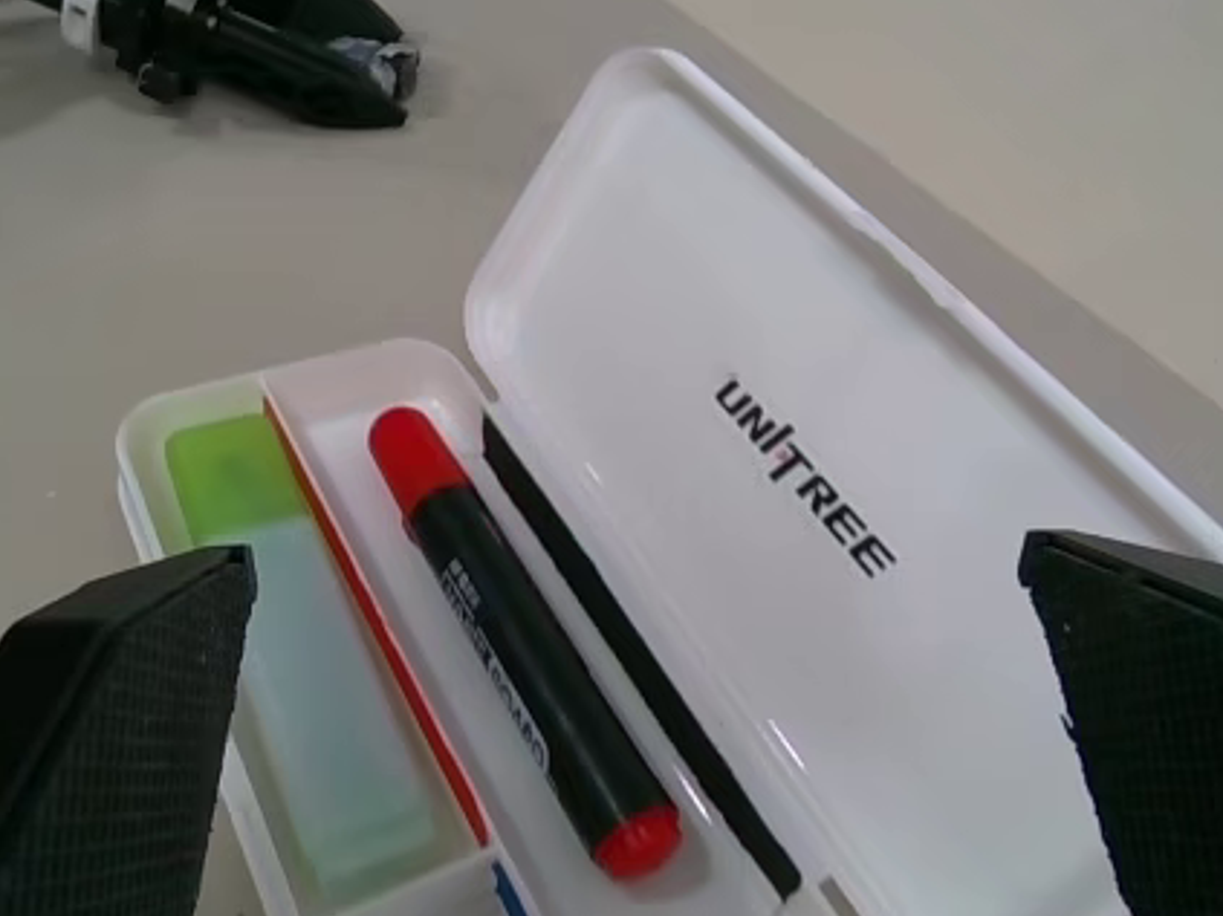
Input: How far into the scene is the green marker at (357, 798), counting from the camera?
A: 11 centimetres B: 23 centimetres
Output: B
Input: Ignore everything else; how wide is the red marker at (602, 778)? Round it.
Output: 2 centimetres
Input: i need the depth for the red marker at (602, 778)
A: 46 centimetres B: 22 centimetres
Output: B
